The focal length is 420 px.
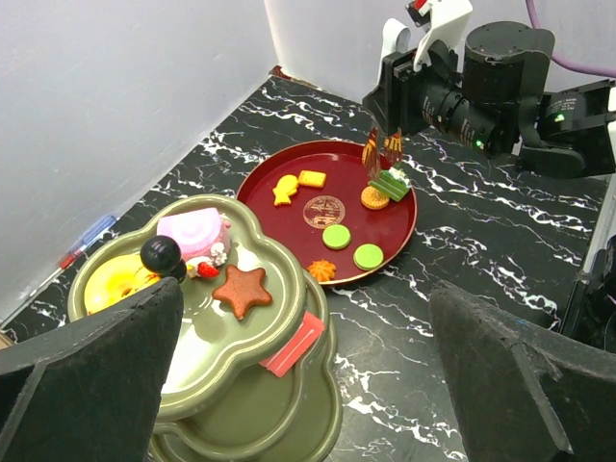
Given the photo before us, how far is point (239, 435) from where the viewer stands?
391 millimetres

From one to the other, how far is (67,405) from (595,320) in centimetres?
62.2

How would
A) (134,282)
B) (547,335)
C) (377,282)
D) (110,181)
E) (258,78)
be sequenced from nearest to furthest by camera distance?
(547,335) → (134,282) → (377,282) → (110,181) → (258,78)

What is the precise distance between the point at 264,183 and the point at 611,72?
21.07 inches

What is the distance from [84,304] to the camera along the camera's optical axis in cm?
33.8

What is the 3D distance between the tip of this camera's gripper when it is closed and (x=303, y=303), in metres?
0.202

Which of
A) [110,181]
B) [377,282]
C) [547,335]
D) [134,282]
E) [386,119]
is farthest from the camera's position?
[110,181]

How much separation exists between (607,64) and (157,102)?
0.721 meters

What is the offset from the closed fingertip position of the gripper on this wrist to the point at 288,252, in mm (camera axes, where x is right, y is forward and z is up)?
(-16, 218, 0)

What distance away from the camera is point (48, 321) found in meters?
0.638

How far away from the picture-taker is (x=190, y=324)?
0.344 m

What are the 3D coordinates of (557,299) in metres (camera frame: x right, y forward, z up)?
(0.355, 0.583, -0.098)

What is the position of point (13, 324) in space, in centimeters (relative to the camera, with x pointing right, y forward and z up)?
(-45.5, 63.9, -14.5)

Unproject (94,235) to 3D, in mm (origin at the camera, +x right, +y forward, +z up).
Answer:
(-374, 729, -8)

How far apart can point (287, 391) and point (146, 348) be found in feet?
1.053

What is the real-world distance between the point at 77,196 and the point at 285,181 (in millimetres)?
347

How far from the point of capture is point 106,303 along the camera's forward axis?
33.4 cm

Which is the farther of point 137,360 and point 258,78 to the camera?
point 258,78

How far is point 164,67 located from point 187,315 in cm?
55.0

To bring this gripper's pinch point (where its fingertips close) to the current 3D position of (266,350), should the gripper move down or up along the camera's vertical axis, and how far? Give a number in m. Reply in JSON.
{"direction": "down", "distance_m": 0.075}

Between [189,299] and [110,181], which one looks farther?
[110,181]

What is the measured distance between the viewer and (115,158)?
719mm

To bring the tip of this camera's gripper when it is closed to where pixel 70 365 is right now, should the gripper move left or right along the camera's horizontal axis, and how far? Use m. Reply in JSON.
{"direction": "left", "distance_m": 0.045}

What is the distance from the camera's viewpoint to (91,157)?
0.686 metres

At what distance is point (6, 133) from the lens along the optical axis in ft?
1.874

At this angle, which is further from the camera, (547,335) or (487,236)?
(487,236)

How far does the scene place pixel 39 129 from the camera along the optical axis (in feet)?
1.984
